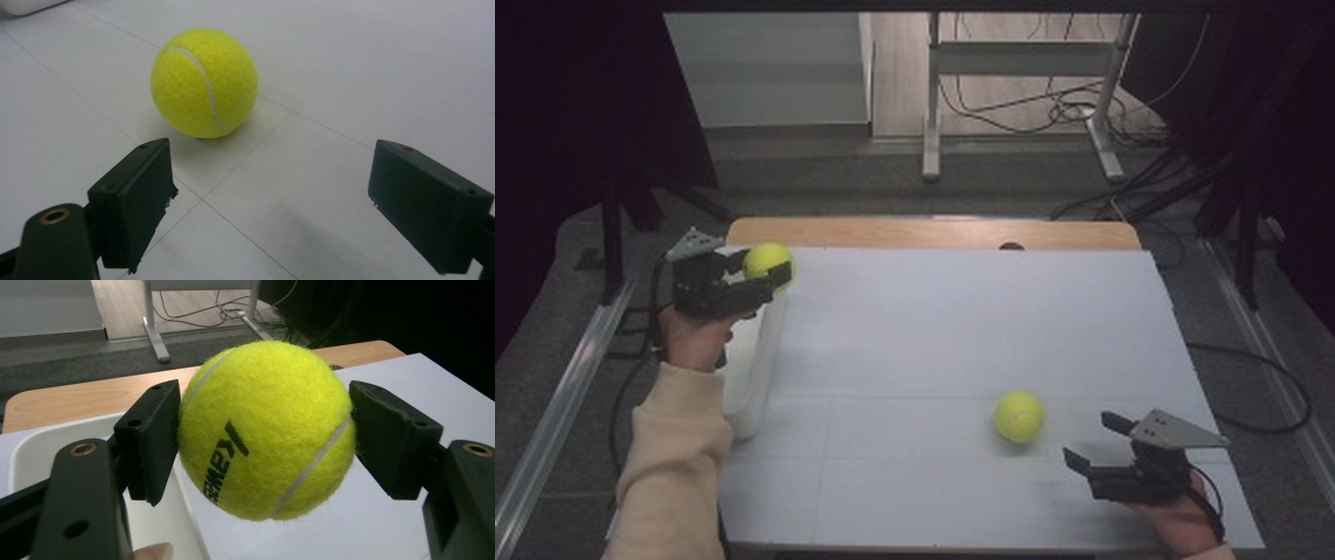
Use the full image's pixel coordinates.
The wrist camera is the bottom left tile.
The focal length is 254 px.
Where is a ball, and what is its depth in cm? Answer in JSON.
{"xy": [265, 427], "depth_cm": 6.2}
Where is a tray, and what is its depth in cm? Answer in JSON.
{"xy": [36, 455], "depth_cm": 18.3}
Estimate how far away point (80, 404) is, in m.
0.36
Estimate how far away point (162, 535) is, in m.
0.23
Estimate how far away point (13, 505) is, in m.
0.06
